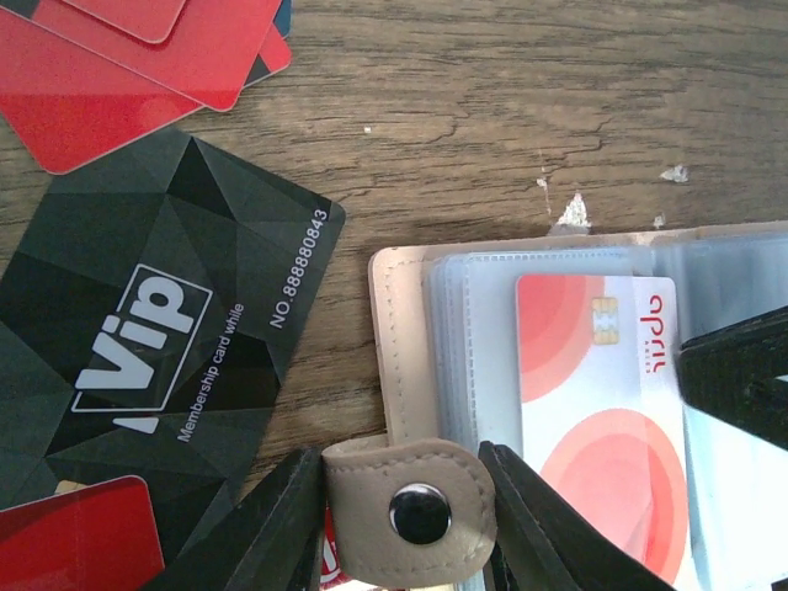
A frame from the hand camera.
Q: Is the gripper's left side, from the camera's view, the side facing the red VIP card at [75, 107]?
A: yes
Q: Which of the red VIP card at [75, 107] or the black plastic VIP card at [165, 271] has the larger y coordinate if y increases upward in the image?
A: the red VIP card
